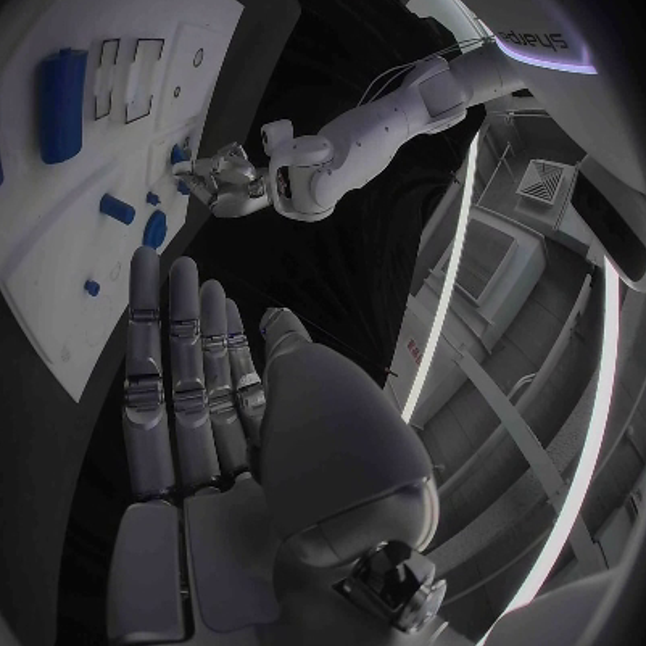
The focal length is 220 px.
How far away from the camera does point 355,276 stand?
3.832 ft

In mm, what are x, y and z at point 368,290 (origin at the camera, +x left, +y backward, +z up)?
(-255, -1222, 146)

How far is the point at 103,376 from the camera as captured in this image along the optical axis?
9.42 inches

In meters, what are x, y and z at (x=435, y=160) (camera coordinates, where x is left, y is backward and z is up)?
(-0.736, -1.171, 0.829)

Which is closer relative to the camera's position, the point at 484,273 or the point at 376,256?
the point at 376,256

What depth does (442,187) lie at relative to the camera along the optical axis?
126.4cm

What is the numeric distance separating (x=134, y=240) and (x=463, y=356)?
2413 mm

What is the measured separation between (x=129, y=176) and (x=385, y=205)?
3.868 feet

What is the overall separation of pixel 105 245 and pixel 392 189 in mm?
1261

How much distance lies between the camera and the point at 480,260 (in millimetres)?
2176

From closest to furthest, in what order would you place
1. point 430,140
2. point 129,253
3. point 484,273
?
point 129,253 < point 430,140 < point 484,273

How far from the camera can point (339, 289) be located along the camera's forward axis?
3.777 feet

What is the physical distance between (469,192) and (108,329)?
2.44 metres

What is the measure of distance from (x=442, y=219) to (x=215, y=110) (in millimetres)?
3275

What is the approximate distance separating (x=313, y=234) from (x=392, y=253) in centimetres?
49.1

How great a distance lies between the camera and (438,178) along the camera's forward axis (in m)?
1.22

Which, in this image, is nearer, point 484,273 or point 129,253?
point 129,253

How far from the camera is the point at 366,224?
1113 millimetres

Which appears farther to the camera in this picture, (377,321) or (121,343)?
(377,321)

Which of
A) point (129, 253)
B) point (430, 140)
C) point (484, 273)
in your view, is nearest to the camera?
point (129, 253)

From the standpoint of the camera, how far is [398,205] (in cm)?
116.0

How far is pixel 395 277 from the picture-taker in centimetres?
127.9

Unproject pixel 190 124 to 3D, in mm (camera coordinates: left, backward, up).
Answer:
(187, -239, 245)
